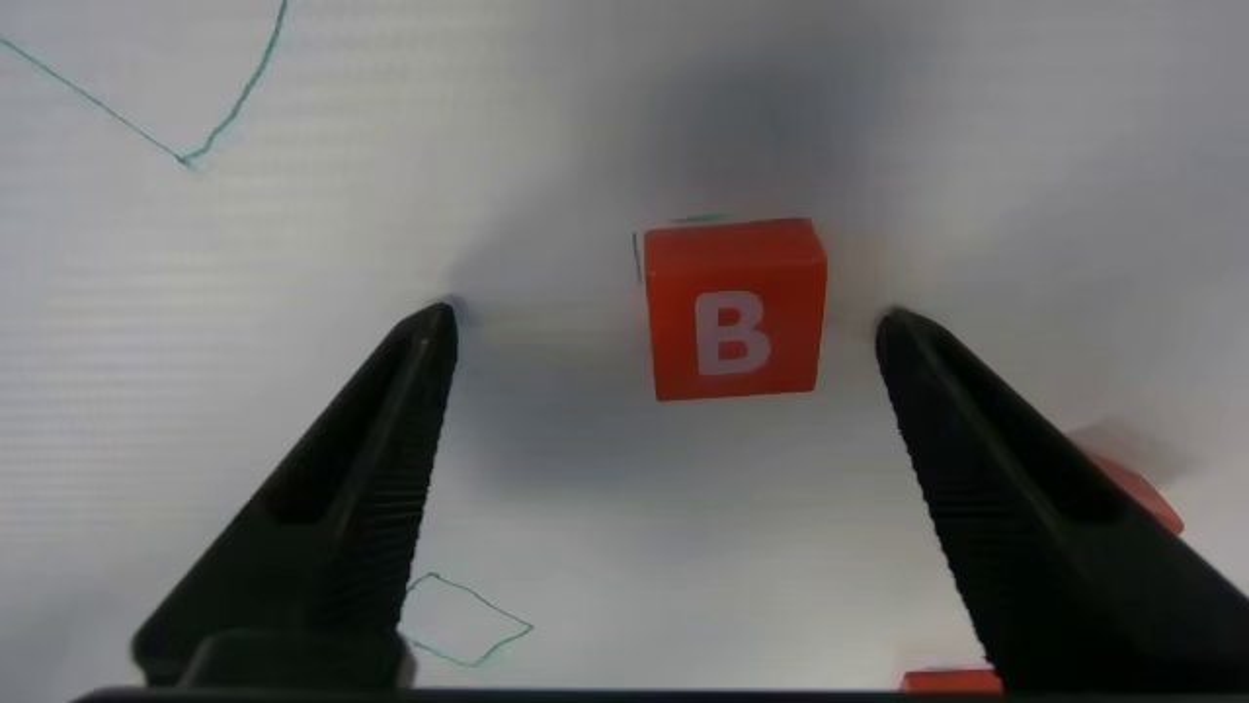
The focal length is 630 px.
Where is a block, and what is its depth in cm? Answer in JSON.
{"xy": [734, 274], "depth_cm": 10.3}
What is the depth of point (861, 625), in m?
0.20
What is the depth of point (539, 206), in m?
0.12
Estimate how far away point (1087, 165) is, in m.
0.11
